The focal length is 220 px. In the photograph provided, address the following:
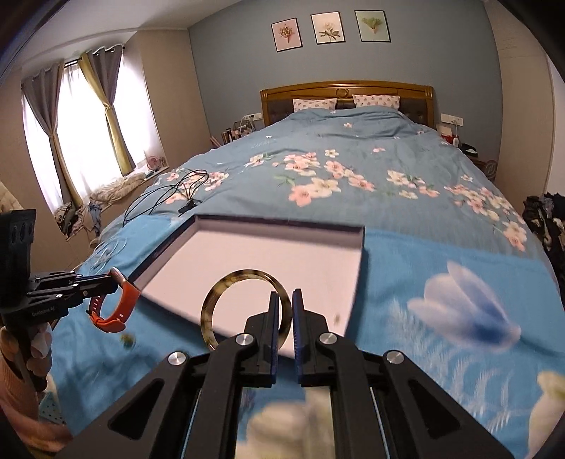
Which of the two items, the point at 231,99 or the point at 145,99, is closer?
the point at 145,99

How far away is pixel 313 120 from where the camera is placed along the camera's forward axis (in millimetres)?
1606

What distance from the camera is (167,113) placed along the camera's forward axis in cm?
193.3

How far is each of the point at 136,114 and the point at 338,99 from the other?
229.4 cm

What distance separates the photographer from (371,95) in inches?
60.24

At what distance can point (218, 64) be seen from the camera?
1.898m

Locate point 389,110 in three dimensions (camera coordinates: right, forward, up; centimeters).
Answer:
(87.8, 139.2, 111.6)

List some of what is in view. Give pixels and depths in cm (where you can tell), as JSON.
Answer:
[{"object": "cloth", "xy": [441, 268], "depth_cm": 22.3}, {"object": "bangle", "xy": [226, 282]}, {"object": "orange watch", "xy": [122, 307], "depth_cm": 14.3}, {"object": "box", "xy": [170, 247], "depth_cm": 33.0}]

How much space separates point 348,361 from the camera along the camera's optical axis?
0.202ft

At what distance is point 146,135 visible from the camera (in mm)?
1989

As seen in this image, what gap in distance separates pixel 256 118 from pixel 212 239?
241.6 cm

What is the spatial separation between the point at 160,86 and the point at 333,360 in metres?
2.866

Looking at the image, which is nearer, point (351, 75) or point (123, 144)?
point (351, 75)

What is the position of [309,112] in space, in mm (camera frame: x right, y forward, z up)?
(227, 1683, 1183)

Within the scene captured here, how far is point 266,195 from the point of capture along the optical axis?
0.559 m

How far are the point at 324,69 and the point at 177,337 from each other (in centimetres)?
238.4

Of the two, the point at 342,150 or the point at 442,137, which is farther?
the point at 442,137

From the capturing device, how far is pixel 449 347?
14.8 centimetres
